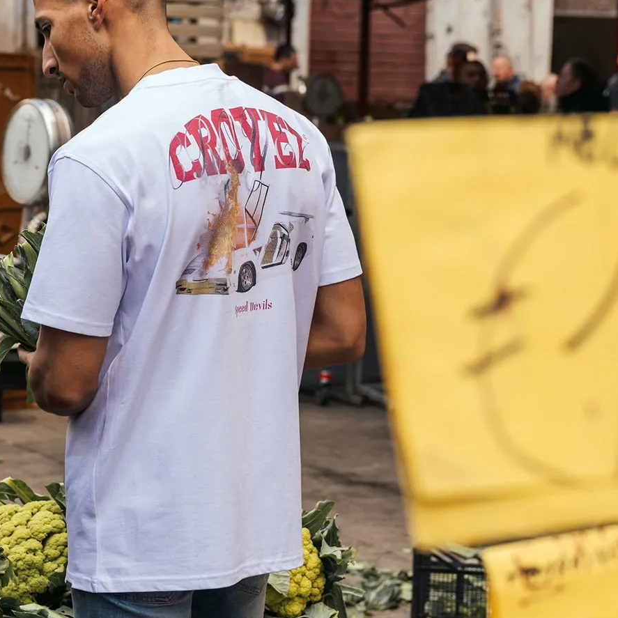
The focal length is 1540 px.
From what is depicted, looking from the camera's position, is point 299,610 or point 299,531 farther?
point 299,610

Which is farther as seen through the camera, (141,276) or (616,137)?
(141,276)

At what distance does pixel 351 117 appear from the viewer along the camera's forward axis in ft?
42.0

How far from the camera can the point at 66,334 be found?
7.64 feet

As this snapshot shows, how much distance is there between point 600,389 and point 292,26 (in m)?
17.1

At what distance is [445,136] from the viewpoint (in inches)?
60.4

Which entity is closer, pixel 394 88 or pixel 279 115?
pixel 279 115

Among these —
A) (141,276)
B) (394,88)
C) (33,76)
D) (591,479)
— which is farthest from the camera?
(394,88)

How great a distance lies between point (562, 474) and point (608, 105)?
11154 mm

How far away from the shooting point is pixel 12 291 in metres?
3.11

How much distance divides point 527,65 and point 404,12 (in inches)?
65.5

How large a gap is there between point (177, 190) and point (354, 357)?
58 cm

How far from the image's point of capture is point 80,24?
2.51 metres

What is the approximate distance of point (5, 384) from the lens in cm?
490

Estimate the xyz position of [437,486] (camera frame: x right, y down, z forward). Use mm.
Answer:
(124, 172, 1487)

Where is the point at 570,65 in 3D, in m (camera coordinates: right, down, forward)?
(1.86, -1.73, 11.05)

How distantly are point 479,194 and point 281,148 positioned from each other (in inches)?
39.5

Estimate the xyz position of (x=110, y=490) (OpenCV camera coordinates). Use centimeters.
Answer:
(-31, 28, 239)

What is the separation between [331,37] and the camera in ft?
61.4

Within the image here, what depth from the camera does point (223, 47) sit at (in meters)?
15.5

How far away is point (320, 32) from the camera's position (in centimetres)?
1866

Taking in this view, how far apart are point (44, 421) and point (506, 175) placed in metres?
7.68

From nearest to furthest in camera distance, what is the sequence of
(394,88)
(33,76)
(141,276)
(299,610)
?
(141,276)
(299,610)
(33,76)
(394,88)
